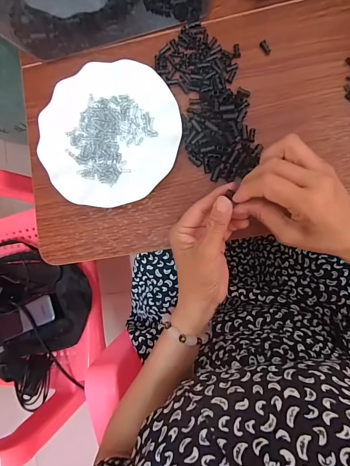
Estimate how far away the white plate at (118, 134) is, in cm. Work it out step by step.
Endpoints: (111, 61), (110, 208)
Actual span ≈ 19.1 cm
Span in the image = √((111 - 110)² + (208 - 61)²) = 147 px
Focal length ≈ 300 px
Depth = focal length · actual span / span in the image = 300 · 19.1 / 147 = 39.0 cm
